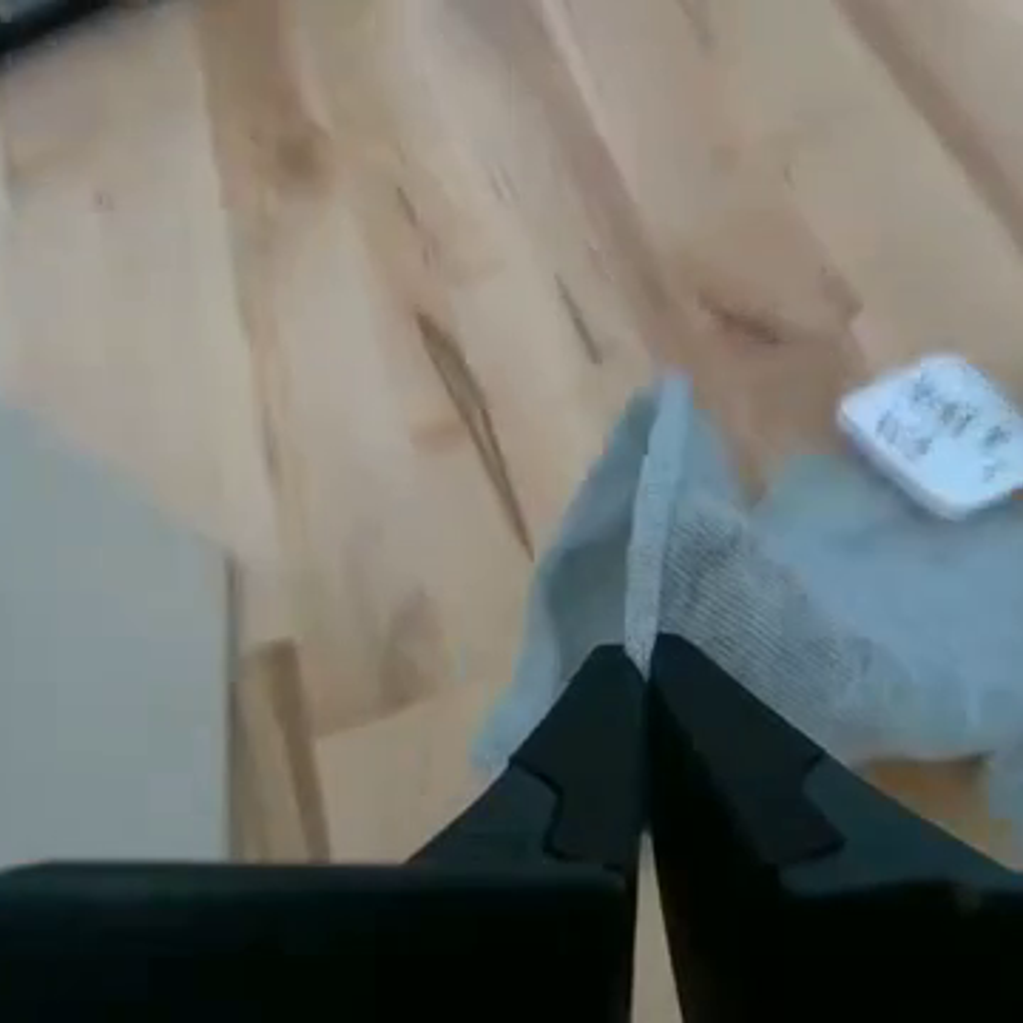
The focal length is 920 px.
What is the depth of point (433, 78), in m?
0.34
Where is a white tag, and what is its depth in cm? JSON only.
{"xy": [944, 436], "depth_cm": 21.8}
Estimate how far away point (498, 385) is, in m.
0.28
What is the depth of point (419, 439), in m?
0.27
